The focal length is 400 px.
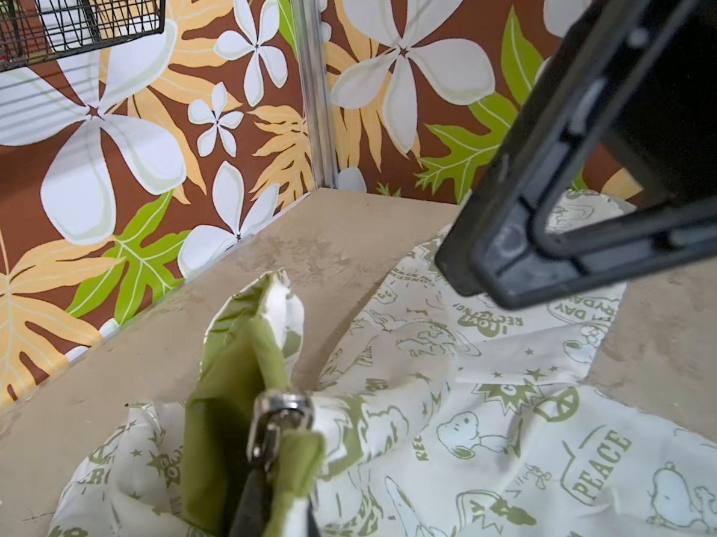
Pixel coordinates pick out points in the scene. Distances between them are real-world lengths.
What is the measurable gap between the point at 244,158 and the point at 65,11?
297 mm

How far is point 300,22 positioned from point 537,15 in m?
0.330

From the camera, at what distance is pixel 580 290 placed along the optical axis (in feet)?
0.293

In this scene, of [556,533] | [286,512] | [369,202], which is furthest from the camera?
[369,202]

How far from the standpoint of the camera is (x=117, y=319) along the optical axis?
46.3 cm

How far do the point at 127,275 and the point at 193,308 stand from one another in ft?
0.334

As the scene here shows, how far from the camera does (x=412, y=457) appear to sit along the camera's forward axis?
282 millimetres

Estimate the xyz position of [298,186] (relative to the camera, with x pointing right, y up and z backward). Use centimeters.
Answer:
(-11.2, 14.0, -72.7)

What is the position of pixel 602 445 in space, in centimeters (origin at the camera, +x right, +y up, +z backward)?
(14.8, -10.4, -29.3)

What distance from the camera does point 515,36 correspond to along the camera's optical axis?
53.7 cm

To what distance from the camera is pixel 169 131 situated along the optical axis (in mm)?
479

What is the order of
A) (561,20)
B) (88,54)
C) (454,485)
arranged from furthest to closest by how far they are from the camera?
(561,20)
(88,54)
(454,485)

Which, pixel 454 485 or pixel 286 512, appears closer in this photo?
pixel 286 512

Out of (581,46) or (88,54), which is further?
(88,54)

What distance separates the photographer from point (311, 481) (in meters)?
0.079

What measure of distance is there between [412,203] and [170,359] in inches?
15.78

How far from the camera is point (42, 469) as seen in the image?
0.287 metres

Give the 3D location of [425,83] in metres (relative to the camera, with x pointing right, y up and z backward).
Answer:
(0.089, 0.250, -0.617)

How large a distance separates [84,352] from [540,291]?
1.650ft

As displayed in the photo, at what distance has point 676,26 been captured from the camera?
79 mm

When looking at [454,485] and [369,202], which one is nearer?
[454,485]

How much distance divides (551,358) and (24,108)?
511mm

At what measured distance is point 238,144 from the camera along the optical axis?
0.584m
